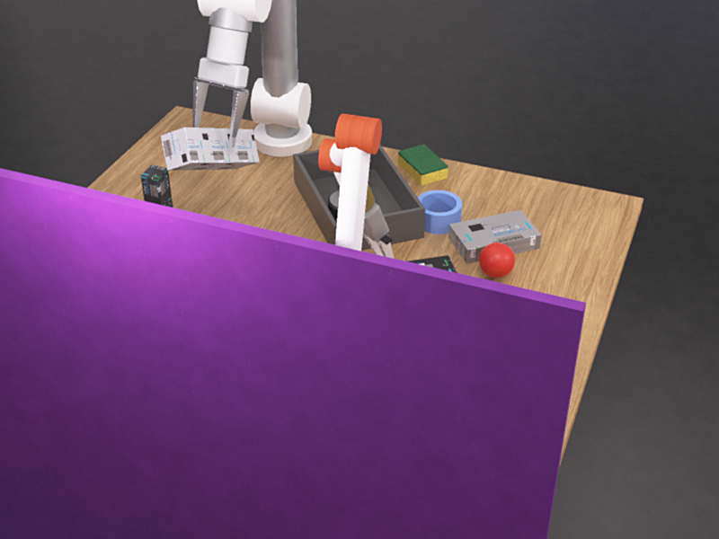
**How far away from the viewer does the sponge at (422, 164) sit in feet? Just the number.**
8.0

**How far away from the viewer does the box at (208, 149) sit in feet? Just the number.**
6.8

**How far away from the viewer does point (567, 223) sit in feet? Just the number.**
7.6

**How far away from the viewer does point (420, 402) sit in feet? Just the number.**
5.4

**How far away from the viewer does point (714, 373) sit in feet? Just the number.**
10.0

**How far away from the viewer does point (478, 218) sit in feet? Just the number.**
7.4

